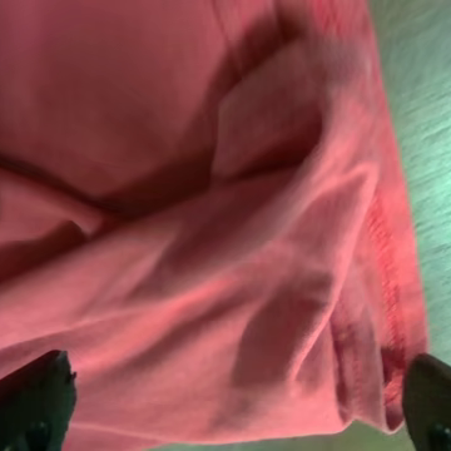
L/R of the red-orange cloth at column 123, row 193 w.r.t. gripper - left
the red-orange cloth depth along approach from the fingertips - 5.6cm
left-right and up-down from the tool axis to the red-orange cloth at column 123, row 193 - left: 3.9cm / up: 2.4cm
